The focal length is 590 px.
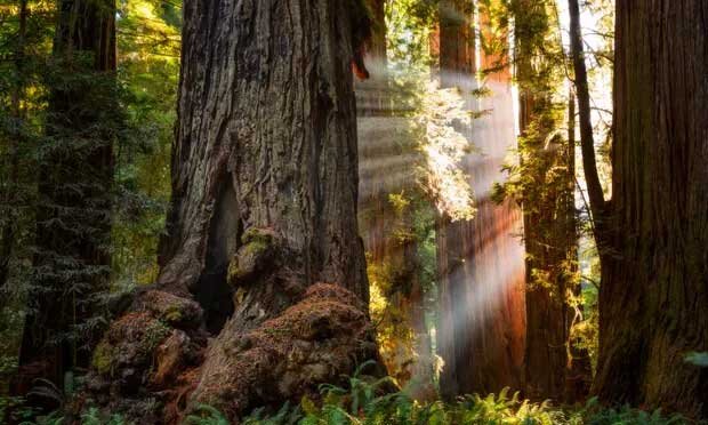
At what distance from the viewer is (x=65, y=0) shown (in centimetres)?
700

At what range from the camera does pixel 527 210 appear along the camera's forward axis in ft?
30.7

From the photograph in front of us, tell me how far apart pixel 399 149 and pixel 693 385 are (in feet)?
28.4

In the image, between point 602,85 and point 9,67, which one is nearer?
point 9,67

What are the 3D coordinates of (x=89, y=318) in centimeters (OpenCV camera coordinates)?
(-273, 109, 613)

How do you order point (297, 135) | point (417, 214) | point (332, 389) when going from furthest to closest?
point (417, 214), point (297, 135), point (332, 389)

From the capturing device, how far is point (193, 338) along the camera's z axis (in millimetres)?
4852

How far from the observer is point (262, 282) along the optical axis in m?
4.84

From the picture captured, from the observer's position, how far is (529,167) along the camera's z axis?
9.07m

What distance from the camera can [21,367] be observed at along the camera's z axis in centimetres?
638

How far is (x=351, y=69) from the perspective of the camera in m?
6.38

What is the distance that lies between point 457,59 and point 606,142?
6.03 m

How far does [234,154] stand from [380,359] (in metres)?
2.24

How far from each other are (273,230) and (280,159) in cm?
68

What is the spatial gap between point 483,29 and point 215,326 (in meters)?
10.4

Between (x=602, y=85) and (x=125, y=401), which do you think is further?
(x=602, y=85)

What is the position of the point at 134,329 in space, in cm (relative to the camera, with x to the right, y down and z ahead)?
(-168, 90, 455)

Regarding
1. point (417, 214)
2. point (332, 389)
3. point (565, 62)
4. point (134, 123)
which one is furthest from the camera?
point (417, 214)

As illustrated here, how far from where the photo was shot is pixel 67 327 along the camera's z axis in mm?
6340

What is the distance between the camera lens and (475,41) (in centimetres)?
1388

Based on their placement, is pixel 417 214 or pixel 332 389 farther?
pixel 417 214

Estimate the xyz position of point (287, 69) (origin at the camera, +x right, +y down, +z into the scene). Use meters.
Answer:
(-0.62, -1.34, 5.55)

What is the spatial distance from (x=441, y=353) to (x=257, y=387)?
11354mm
